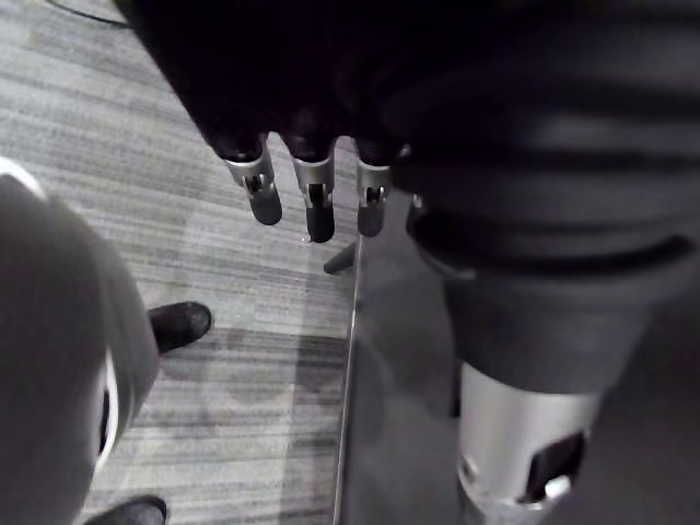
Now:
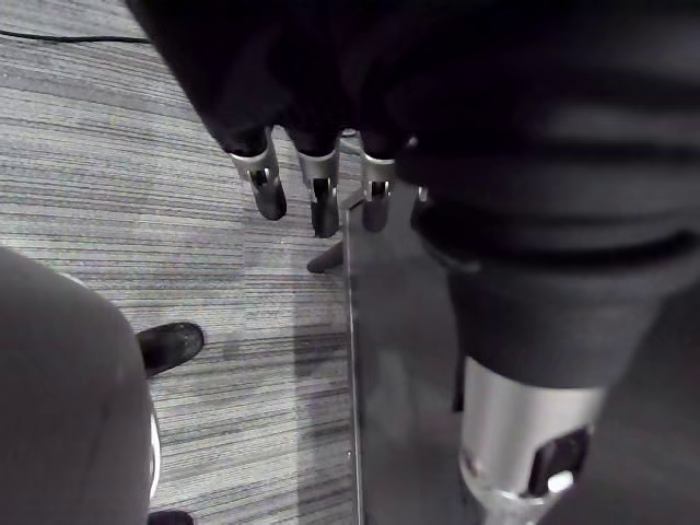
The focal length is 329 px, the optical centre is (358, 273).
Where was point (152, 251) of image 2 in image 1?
[175, 229]
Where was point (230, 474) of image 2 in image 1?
[213, 469]
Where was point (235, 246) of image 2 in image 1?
[256, 237]
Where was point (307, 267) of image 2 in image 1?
[324, 267]
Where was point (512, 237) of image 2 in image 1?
on the gripper
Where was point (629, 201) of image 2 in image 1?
on the gripper
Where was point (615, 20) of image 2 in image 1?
on the gripper
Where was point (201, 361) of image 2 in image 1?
[205, 346]
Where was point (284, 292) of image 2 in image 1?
[297, 289]
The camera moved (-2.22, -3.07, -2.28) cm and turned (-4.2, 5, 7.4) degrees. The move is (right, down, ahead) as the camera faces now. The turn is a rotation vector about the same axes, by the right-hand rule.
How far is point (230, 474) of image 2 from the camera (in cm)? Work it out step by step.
Same point in image 1: (213, 469)
Lens distortion: small
Corrected for the turn = (213, 469) rotated by (4.2, -5, -7.4) degrees = (210, 463)
Disparity in x = 210 - 230 = -20 px
Pixels from centre = 210 - 358 = -148 px
Depth = (focal length * move right - pixels from centre * move ahead) / disparity = (329 * (-2.22) - (-148) * (-2.28)) / (-20) = (-730.38 - 337.44) / (-20) = -1067.82 / (-20) = 53.4 cm
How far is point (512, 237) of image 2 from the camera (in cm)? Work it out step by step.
Same point in image 1: it moves with the camera, so can't triangulate
Estimated depth ≈ 5.8 cm
